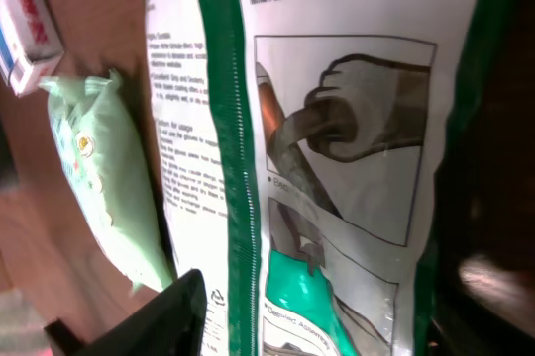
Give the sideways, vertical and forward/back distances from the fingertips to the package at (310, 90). Move the gripper 2 mm right, 55 mm up and 24 mm forward.
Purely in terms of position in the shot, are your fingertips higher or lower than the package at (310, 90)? The fingertips are lower in the shot.
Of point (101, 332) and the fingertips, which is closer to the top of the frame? The fingertips are closer to the top edge than point (101, 332).
